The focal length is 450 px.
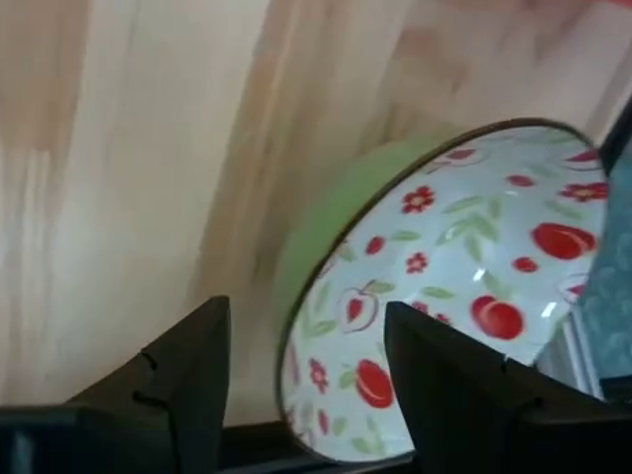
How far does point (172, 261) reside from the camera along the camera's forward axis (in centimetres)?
15.3

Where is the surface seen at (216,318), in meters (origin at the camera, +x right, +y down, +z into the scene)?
(-0.021, 0.017, 0.090)

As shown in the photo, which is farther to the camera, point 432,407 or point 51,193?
point 51,193

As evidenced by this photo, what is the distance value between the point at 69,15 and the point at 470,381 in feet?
0.40

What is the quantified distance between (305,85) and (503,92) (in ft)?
0.33

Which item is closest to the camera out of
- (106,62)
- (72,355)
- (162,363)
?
(162,363)

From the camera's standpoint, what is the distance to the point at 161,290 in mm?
157

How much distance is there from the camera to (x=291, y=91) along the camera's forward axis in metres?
0.15

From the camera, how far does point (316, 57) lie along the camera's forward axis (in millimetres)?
148

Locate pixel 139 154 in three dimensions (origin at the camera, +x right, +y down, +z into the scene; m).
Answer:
(-0.054, -0.025, 0.131)

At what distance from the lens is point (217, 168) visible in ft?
0.48

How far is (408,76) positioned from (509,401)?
5.35 inches

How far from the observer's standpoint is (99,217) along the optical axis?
0.13m

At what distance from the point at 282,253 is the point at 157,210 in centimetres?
5.4

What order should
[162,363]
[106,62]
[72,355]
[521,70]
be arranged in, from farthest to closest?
[521,70]
[72,355]
[106,62]
[162,363]

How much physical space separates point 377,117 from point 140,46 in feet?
0.29

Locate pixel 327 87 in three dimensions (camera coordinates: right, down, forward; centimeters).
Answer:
(0.4, -5.2, 15.5)

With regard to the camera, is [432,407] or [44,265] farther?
[44,265]

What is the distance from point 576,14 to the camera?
20.3 centimetres

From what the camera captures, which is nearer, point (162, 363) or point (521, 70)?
point (162, 363)

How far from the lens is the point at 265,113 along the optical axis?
5.81 inches

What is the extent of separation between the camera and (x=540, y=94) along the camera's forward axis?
0.708 ft

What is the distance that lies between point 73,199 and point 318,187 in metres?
0.09
